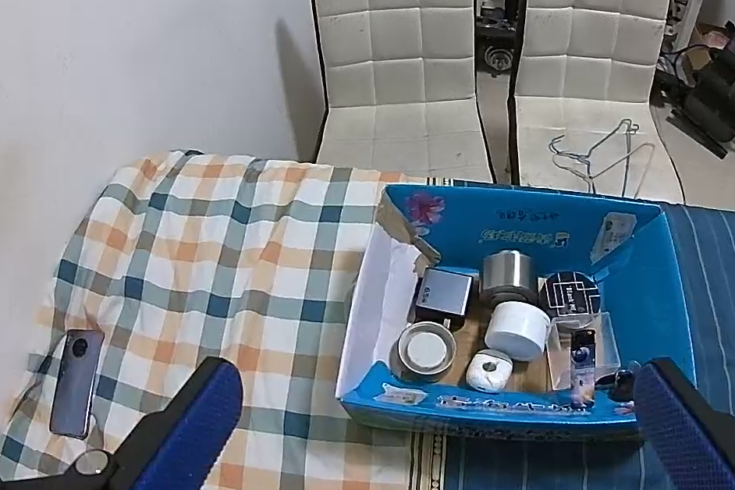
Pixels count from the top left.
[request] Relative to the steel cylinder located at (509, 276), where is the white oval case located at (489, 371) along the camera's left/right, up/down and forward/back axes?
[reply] 2.4 cm left; 10.0 cm down; 3.5 cm back
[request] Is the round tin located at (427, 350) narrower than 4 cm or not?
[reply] nope
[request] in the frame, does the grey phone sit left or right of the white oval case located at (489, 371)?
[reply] left
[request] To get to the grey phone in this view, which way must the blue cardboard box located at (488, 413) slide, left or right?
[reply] left
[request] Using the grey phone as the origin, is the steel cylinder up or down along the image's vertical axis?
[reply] up
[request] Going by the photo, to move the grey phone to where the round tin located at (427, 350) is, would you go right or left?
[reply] right
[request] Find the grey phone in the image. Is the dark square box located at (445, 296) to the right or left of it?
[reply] right
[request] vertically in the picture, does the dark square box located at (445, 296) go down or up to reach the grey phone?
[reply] down
